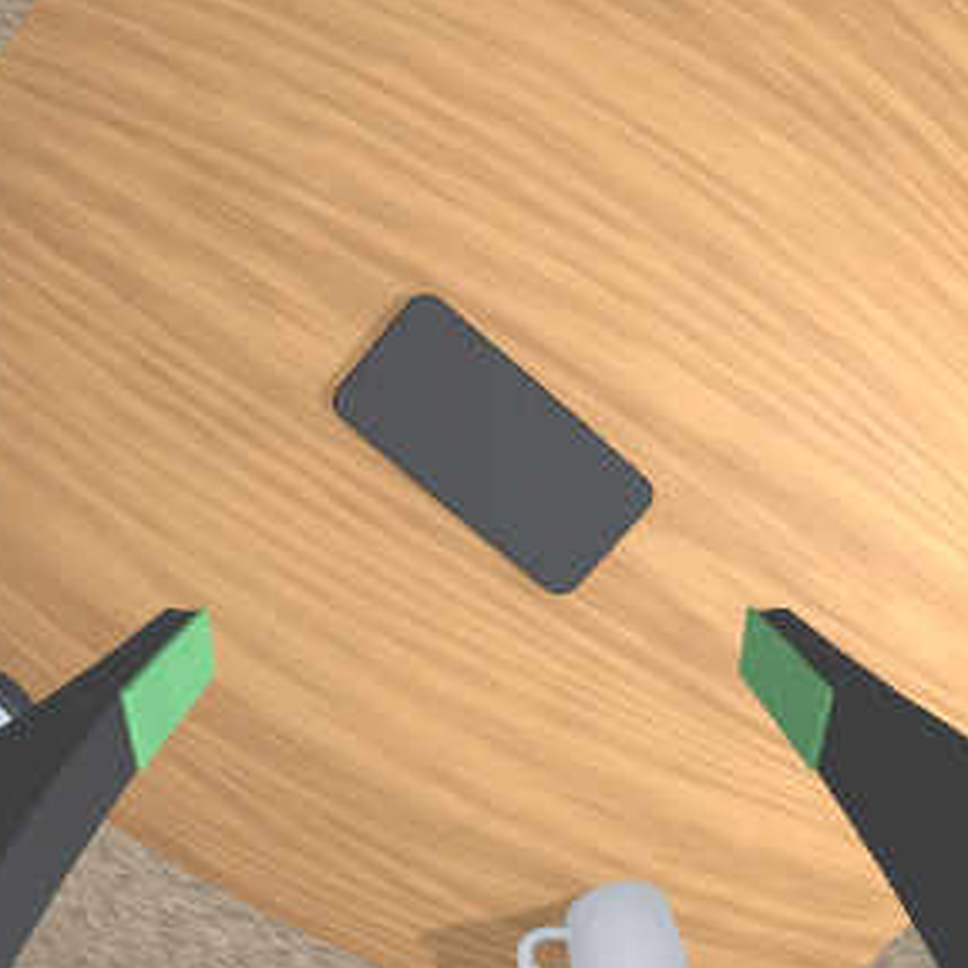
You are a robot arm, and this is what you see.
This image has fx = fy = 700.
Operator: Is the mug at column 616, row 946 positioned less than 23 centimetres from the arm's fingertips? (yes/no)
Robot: No.
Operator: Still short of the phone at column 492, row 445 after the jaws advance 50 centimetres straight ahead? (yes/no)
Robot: No.
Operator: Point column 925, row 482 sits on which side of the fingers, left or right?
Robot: Right.
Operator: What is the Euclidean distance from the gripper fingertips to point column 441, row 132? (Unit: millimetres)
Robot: 296 millimetres.
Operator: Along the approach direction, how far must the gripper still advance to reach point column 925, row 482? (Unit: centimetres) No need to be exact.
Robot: 24 centimetres.
